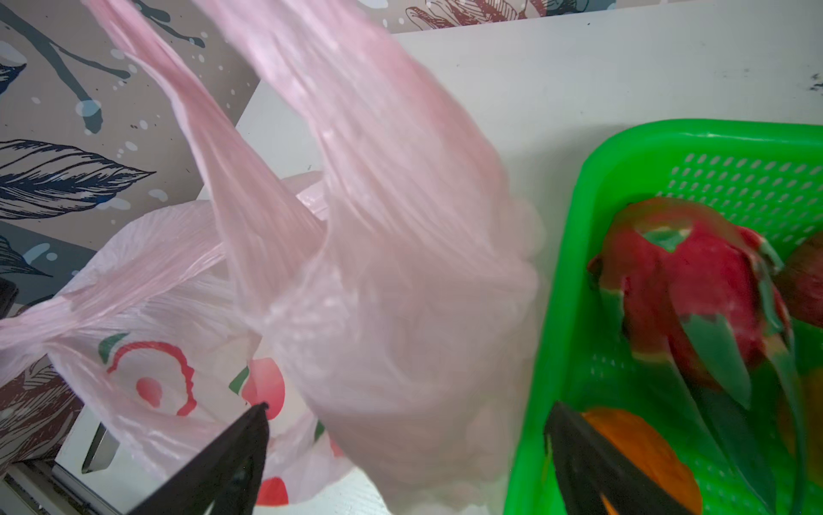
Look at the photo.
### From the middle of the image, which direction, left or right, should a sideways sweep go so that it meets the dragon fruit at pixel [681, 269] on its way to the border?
right

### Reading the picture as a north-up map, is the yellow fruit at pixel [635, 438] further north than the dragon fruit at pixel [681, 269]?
no

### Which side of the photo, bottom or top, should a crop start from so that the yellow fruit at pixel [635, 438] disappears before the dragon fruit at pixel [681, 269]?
bottom

